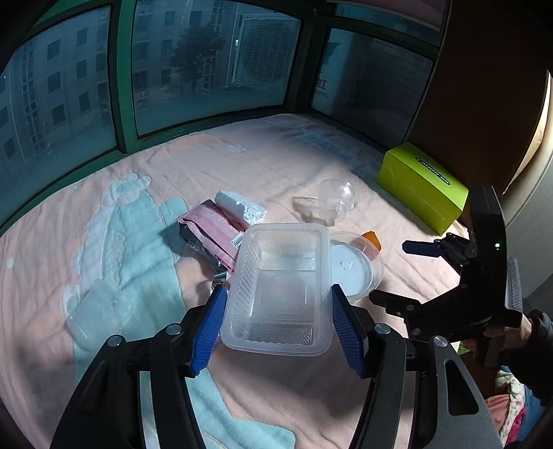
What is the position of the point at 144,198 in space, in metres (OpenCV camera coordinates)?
(-0.222, -0.063, 0.308)

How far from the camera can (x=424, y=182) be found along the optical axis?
0.347m

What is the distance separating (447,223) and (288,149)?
0.402m

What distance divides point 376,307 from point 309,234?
0.529ft

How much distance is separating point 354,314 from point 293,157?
1.396 ft

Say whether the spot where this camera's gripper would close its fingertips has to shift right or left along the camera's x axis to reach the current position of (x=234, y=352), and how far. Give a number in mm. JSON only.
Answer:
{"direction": "left", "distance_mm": 42}

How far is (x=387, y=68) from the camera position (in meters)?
0.517

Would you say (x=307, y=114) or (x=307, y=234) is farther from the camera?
(x=307, y=114)

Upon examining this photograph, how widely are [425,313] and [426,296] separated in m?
0.169

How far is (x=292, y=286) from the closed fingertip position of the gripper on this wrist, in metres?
0.019

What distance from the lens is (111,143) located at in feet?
1.188

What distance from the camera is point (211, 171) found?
37.9 cm

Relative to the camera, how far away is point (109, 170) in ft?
1.109

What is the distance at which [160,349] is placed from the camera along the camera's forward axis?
60 mm

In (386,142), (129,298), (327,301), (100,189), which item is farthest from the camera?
(386,142)

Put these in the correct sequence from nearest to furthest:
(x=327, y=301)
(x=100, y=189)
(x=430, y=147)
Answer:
(x=327, y=301), (x=100, y=189), (x=430, y=147)

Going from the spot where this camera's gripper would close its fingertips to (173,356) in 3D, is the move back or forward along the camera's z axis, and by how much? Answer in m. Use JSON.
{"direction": "back", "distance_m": 0.072}

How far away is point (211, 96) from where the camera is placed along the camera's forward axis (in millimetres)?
496

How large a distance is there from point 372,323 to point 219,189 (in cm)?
32.0

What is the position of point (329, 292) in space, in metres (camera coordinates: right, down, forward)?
(0.031, 0.034, 0.119)

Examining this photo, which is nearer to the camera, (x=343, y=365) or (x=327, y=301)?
(x=327, y=301)

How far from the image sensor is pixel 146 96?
0.357 metres

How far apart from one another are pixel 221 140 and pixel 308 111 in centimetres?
45.7

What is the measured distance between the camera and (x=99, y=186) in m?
0.305

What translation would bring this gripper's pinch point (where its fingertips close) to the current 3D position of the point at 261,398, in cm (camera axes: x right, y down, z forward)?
(-1.3, 12.3, 3.0)

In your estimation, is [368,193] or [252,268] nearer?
[252,268]

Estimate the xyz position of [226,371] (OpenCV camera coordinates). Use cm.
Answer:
(-4.8, 13.4, 17.4)
